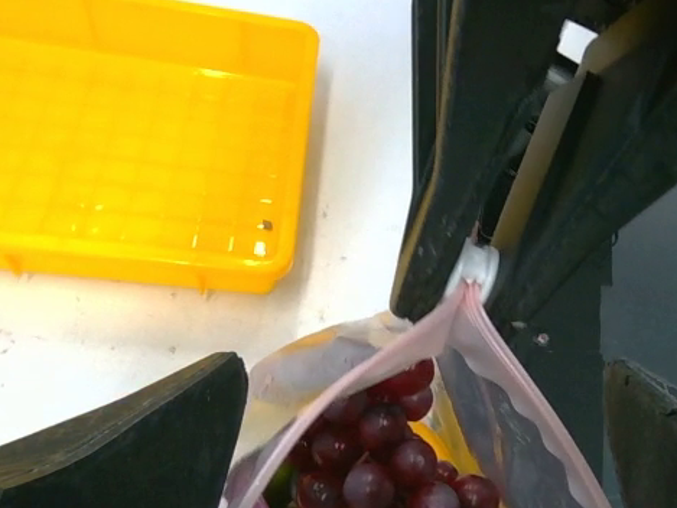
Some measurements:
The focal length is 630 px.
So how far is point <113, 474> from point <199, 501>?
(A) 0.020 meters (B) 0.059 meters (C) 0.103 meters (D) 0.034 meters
D
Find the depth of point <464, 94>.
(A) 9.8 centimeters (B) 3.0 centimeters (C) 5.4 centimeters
A
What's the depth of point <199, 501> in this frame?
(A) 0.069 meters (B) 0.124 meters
B
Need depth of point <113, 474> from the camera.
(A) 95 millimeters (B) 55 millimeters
A
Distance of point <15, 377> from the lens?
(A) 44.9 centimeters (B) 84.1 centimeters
A
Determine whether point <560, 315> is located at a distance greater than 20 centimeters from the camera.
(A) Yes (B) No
A
